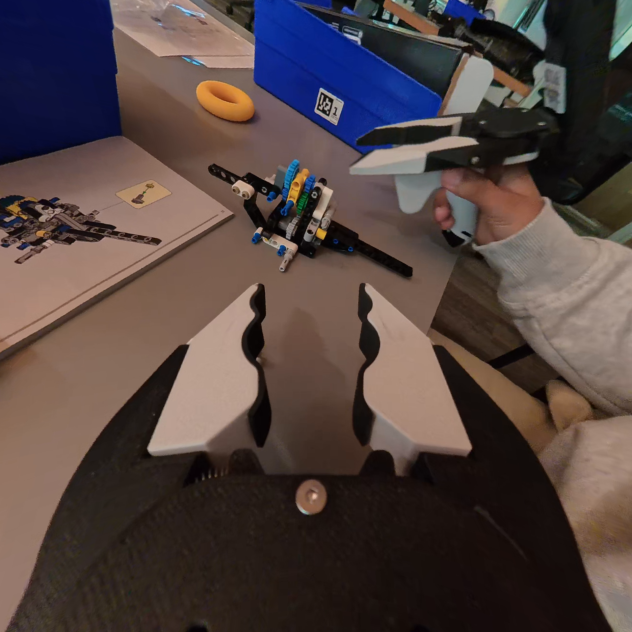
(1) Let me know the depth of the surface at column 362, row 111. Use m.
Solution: 0.36 meters
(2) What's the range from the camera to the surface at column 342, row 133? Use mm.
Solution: 398 millimeters
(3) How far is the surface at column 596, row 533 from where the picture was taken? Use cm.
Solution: 15 centimeters
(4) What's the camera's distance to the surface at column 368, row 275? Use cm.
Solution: 26 centimeters
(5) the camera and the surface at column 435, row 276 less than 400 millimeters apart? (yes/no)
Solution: yes
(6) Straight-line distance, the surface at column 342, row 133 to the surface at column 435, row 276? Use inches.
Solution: 11 inches
